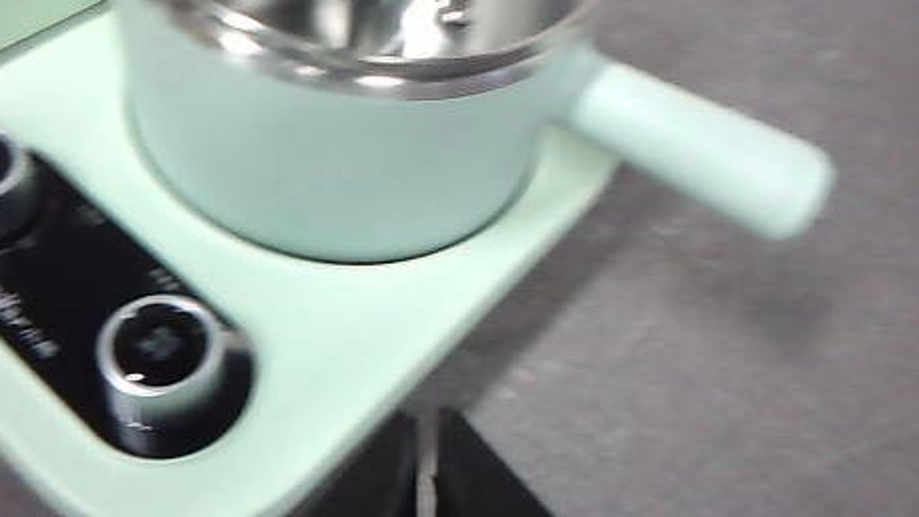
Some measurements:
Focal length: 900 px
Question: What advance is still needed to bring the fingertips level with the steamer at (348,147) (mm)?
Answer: Still 138mm.

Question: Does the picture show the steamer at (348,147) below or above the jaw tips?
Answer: In the picture, the steamer at (348,147) is above the jaw tips.

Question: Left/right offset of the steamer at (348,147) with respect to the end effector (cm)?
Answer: Should be 2.1cm left.

